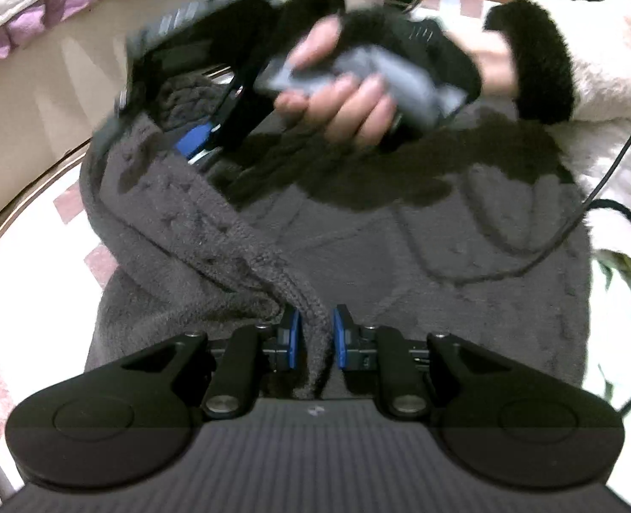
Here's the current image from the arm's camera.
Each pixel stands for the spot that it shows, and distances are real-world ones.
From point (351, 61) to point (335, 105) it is 2.8 cm.
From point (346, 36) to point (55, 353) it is 28.7 cm.
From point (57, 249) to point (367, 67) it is 29.4 cm.
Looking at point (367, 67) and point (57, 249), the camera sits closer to point (367, 67).
